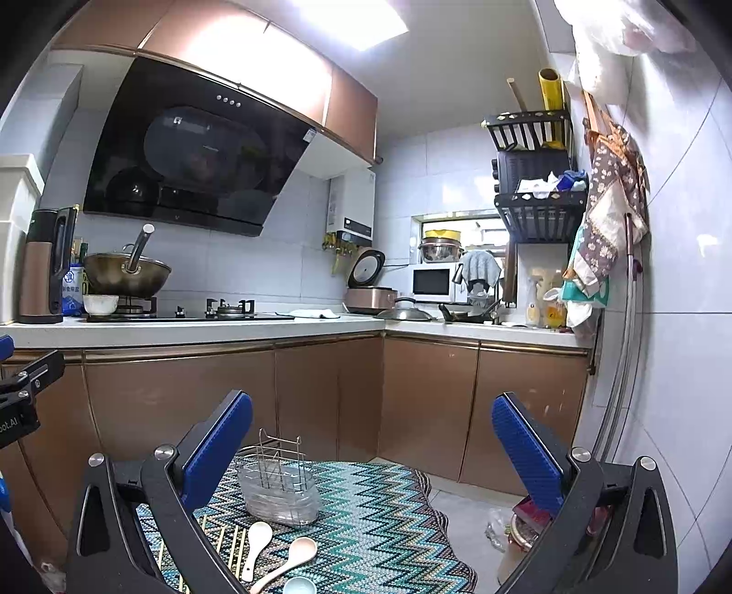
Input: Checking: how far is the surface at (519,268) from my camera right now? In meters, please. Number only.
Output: 1.4
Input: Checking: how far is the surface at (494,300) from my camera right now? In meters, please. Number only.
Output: 1.4
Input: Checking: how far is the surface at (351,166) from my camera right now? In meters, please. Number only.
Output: 1.5
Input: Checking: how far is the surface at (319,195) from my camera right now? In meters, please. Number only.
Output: 1.7
